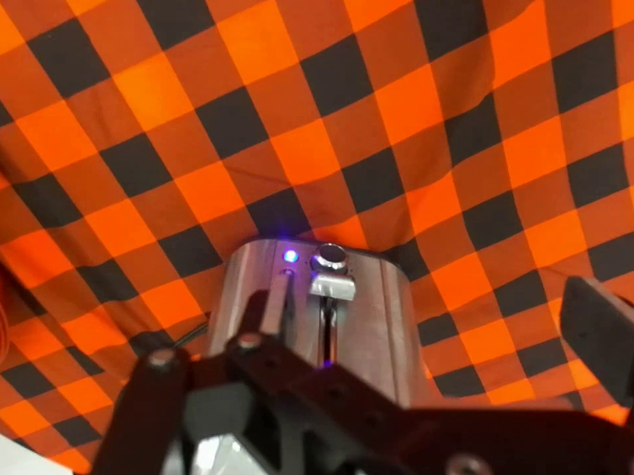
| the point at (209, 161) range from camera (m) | 0.351 |
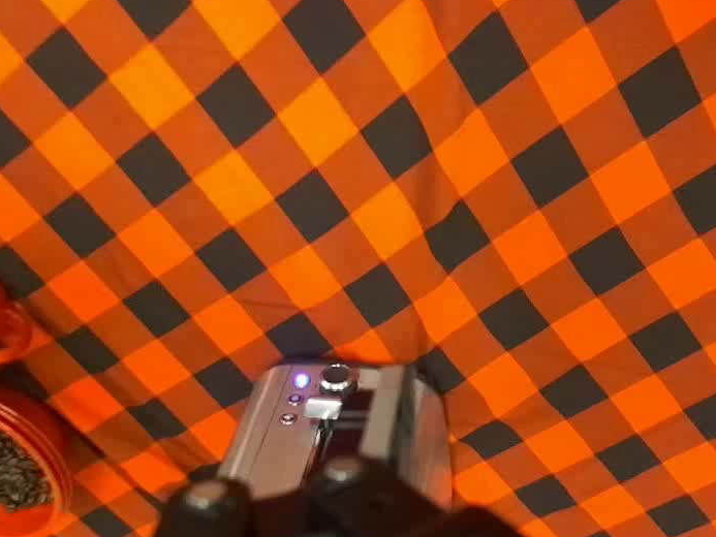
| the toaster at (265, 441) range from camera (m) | 0.518 |
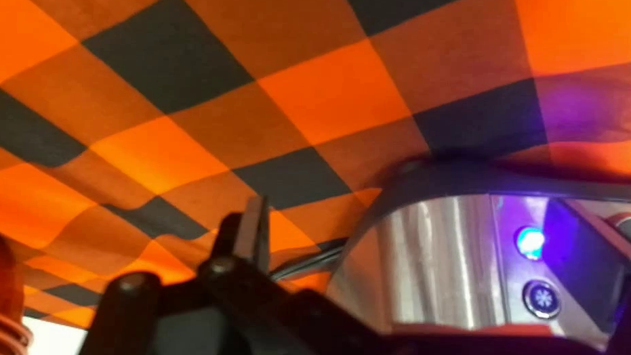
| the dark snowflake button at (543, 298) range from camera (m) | 0.153 |
